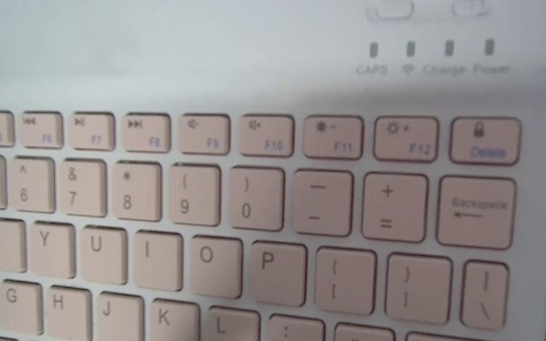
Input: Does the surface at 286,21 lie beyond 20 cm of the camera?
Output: No
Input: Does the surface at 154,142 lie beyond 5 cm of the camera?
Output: Yes
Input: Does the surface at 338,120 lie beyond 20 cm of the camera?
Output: No
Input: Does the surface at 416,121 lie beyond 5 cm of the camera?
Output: Yes
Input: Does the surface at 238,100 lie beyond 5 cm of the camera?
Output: Yes
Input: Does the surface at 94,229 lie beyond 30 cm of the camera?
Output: No
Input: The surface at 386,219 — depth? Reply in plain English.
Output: The surface at 386,219 appears at a camera distance of 9.7 cm.
